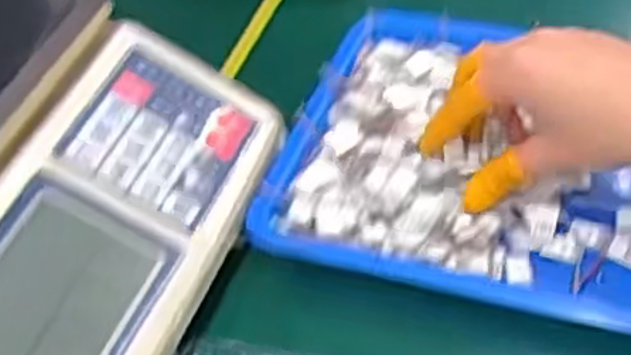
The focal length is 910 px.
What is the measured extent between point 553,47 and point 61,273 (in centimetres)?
24.6

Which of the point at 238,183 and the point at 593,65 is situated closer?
the point at 593,65

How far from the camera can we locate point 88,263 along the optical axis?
1.443 ft

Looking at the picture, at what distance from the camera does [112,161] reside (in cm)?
45.3

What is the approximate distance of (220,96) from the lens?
0.492m

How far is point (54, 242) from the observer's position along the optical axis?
1.432 ft

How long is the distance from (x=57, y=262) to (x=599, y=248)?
255 mm

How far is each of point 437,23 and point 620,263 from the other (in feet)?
0.604

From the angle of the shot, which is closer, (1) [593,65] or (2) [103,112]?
(1) [593,65]

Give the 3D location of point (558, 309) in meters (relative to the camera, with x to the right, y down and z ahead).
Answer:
(0.110, 0.060, 0.403)

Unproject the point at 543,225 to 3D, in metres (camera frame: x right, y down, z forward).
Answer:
(0.113, 0.024, 0.440)

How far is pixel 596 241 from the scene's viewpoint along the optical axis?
0.439 m

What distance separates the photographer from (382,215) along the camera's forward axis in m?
0.460

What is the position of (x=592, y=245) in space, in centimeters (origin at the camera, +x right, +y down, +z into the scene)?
(13.8, 3.4, 43.9)

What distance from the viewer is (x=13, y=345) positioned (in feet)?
1.365

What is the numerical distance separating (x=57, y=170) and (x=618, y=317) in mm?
265

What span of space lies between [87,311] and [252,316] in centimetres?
7.7

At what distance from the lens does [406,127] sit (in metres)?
0.492

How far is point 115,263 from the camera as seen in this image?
0.444m

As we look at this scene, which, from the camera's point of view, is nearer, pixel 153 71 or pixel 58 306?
pixel 58 306
